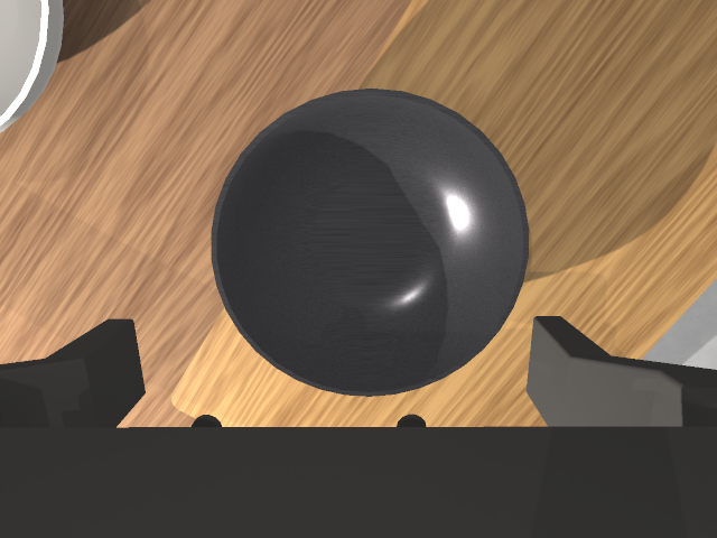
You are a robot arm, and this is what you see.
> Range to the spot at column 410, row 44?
25.8 centimeters.
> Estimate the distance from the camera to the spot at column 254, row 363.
31.7 centimeters.
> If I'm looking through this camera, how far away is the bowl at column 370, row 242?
28.8 centimeters.
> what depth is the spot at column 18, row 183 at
27.9 centimeters.
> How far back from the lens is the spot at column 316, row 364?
27.3 centimeters.
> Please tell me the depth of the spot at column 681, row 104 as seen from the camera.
27.0 centimeters.
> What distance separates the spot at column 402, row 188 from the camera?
27.8 centimeters.
